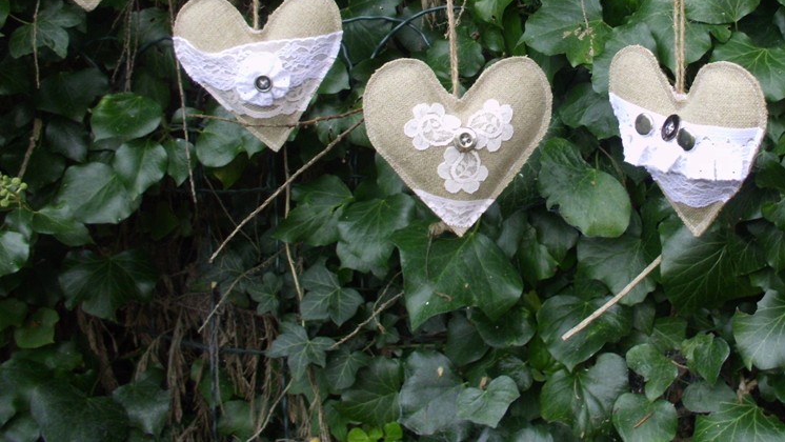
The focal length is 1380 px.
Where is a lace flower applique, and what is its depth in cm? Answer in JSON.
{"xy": [461, 140], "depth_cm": 69.4}
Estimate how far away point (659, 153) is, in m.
0.668
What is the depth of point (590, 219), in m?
0.814
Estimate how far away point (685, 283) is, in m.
0.807
